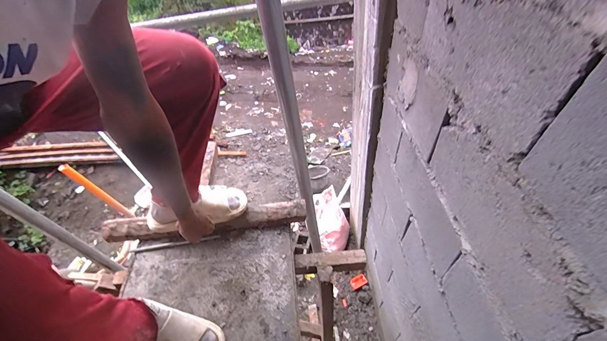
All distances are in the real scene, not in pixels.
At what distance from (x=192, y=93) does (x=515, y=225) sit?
57.8cm

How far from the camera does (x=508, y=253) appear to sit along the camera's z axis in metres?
0.428

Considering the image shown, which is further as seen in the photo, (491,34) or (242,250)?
(242,250)

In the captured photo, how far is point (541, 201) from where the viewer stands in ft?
1.156

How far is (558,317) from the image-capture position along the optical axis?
13.67 inches

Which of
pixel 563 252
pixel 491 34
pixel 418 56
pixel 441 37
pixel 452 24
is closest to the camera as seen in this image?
pixel 563 252

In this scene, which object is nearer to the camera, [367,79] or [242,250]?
[242,250]

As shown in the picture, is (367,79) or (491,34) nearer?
(491,34)

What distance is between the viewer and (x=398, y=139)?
3.012 ft

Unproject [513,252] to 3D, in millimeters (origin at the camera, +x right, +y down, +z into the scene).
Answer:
(329, 128, 418)

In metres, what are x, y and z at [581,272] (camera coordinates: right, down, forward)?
(0.325, 0.119, 0.312)

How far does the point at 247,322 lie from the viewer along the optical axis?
0.643m

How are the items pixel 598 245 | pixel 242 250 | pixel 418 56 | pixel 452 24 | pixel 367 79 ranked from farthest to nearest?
pixel 367 79, pixel 242 250, pixel 418 56, pixel 452 24, pixel 598 245

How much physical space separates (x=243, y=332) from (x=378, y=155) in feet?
2.880

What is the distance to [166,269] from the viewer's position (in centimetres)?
73.2

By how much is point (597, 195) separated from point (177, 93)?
598 millimetres

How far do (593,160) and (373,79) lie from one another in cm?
81.4

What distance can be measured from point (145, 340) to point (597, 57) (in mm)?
760

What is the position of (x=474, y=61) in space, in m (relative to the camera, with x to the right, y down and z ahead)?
(0.293, -0.186, 0.455)

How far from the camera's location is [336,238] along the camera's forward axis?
2031mm

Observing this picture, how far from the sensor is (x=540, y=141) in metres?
0.343

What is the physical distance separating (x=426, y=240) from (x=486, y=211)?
310 mm

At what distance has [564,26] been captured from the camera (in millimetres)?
295
